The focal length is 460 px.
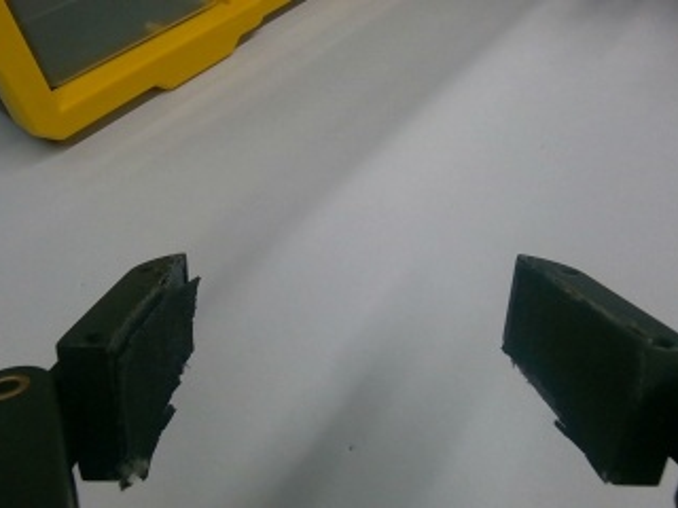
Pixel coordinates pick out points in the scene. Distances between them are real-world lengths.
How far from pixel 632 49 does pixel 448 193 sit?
196 millimetres

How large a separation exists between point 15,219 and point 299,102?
0.158 meters

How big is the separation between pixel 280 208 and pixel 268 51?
0.422 ft

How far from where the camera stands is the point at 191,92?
0.262 metres

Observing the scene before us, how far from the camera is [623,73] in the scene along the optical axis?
301 mm

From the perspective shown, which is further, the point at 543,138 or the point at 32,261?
the point at 543,138

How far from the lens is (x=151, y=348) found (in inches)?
3.02

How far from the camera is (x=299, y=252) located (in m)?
0.206

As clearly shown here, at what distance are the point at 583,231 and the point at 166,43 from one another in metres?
0.235

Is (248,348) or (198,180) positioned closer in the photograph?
(248,348)

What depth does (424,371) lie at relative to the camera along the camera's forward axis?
180 mm

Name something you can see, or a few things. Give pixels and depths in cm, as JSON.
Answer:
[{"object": "case", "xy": [126, 64], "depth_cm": 23.1}]

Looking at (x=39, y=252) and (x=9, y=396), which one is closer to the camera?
(x=9, y=396)

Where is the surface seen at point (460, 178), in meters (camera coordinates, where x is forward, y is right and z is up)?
(0.238, 0.062, 0.038)

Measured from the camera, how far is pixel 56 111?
0.689ft

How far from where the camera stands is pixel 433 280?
203 millimetres

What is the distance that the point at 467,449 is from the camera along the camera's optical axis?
0.165 meters

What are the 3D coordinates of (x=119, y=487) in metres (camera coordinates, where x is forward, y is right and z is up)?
(0.146, -0.072, -0.077)
